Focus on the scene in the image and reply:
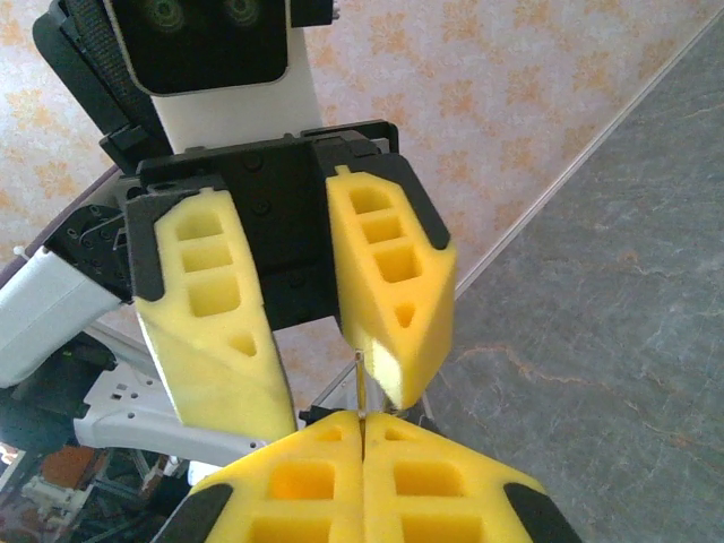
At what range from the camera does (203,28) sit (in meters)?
0.110

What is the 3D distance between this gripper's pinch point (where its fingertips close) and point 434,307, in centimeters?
3.1

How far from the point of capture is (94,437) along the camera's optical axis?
364mm

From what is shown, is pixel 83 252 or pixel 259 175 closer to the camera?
pixel 259 175

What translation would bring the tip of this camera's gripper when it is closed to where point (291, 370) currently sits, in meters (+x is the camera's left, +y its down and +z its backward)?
(0.134, 0.147, -0.693)

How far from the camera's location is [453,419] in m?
0.499

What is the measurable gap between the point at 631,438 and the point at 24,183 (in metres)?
0.776

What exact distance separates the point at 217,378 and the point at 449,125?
60.3 centimetres

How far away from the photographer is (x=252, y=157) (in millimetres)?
135

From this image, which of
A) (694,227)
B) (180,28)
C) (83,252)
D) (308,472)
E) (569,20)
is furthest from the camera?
(569,20)

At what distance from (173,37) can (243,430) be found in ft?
0.316

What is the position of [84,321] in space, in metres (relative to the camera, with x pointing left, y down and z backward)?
(0.208, 0.040, -0.323)

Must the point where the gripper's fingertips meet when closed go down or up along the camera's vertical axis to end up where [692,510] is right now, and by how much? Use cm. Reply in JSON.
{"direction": "down", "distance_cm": 11.6}

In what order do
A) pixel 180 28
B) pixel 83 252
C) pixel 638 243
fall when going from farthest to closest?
1. pixel 638 243
2. pixel 83 252
3. pixel 180 28

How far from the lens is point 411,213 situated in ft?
0.382

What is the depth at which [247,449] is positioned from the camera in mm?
386

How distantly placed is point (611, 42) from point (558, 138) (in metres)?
0.138

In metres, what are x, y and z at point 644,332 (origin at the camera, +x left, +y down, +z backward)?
(-0.231, 0.053, -0.364)

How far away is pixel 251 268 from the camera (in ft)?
0.332

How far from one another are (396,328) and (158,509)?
4066 millimetres

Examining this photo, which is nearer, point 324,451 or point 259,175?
point 324,451

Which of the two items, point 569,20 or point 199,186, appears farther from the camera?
point 569,20

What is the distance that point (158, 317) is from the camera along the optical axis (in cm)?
9.1

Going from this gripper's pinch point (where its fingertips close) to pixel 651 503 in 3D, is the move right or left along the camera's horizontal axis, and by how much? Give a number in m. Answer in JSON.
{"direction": "right", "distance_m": 0.190}

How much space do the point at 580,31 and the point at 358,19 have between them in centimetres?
30.0

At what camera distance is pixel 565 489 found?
34.6cm

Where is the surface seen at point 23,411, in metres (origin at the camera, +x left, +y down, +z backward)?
(0.274, 0.114, -0.350)
